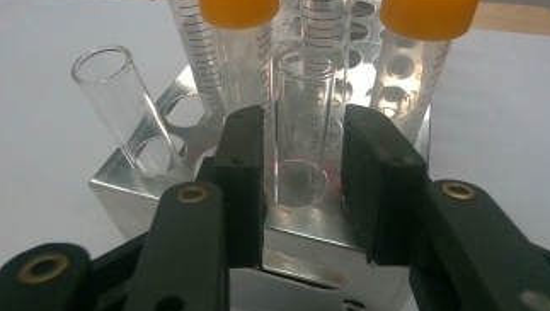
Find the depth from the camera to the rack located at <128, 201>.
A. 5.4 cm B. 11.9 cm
B
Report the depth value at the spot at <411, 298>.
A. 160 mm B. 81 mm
A
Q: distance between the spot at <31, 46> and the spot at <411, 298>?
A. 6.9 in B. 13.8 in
B
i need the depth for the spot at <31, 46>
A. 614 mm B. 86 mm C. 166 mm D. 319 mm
D
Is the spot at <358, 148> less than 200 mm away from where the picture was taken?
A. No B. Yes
B
